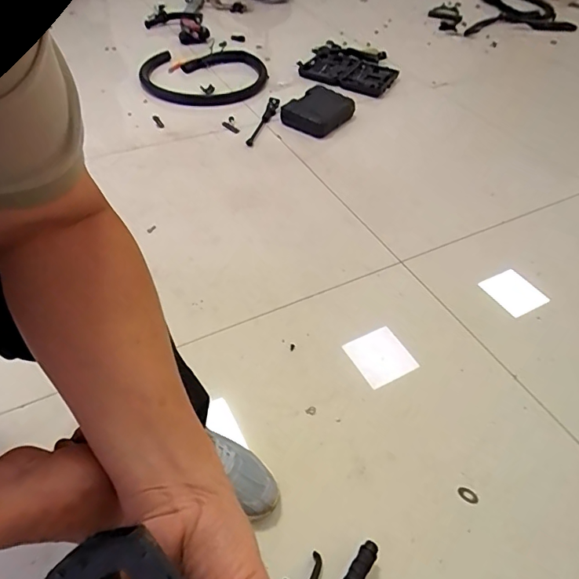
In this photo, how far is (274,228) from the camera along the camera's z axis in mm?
1209

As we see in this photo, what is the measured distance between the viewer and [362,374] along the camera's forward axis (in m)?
0.927

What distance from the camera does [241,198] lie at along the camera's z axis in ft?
4.232

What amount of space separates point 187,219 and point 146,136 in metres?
0.417

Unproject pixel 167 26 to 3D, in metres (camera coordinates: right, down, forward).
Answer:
(-0.520, -1.121, 1.896)

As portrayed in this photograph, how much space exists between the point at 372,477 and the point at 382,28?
198.9 cm

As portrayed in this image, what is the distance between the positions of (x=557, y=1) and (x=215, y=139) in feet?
6.590

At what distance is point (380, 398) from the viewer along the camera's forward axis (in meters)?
0.891

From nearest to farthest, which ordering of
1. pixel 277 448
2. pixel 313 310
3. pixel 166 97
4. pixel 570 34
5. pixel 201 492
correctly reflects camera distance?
pixel 201 492 < pixel 277 448 < pixel 313 310 < pixel 166 97 < pixel 570 34

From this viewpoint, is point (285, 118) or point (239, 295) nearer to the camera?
point (239, 295)

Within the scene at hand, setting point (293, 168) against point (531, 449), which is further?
point (293, 168)

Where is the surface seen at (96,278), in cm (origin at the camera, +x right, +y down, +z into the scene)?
(-12.9, -0.8, 29.7)

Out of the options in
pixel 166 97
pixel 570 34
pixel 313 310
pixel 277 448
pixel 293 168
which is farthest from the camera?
pixel 570 34

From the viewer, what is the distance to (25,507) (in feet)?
0.874

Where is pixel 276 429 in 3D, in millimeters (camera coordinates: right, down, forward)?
(-24, 265, 840)

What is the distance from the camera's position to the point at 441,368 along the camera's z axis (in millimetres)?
953

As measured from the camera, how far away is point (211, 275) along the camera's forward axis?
3.598 feet

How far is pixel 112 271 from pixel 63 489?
0.467ft

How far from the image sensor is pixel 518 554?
71.3 cm

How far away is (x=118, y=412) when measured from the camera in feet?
0.946

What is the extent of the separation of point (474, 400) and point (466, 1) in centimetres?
207.3

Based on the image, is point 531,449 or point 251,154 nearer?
point 531,449
